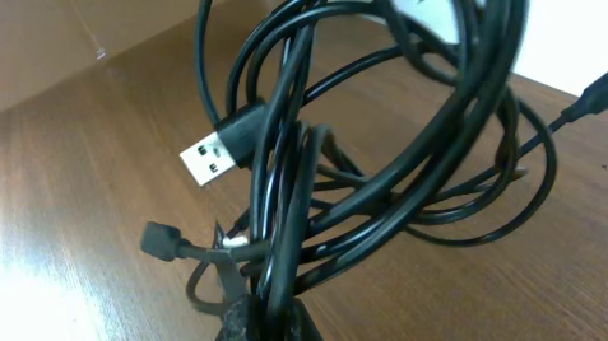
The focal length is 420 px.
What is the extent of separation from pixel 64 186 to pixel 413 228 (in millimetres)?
490

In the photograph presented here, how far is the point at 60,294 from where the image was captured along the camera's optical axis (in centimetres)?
44.5

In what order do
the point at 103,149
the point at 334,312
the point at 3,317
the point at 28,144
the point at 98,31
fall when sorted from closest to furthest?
the point at 334,312, the point at 3,317, the point at 103,149, the point at 28,144, the point at 98,31

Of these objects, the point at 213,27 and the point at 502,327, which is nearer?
the point at 502,327

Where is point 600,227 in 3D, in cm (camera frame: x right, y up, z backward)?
(26.0, -5.0, -37.9)

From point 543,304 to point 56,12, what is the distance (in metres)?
0.896

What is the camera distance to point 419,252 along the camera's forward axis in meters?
0.396

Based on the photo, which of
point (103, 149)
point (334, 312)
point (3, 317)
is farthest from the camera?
point (103, 149)

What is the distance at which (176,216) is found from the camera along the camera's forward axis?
1.617ft

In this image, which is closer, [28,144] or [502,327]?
[502,327]

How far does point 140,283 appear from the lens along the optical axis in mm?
434

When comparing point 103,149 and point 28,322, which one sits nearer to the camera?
point 28,322

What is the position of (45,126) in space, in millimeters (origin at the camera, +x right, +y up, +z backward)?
(-473, 80, -723)

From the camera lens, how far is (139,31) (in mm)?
873

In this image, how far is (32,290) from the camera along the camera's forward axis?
456 millimetres

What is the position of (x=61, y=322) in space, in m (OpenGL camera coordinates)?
(-0.255, -0.161, -0.418)

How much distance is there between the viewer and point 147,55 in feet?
2.760

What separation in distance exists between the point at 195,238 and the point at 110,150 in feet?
0.866

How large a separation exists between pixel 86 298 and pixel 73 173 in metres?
0.243

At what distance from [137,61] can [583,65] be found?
2.471 feet

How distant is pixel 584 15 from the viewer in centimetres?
44.7

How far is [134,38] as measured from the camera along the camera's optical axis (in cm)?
87.5
